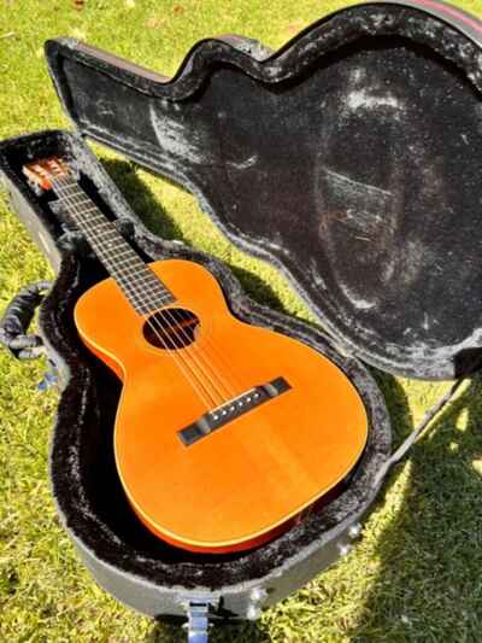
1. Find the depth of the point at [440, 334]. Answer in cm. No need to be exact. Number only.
127
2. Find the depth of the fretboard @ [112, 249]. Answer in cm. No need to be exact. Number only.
151
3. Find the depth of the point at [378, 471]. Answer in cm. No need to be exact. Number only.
122
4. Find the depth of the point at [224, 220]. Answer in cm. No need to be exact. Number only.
159
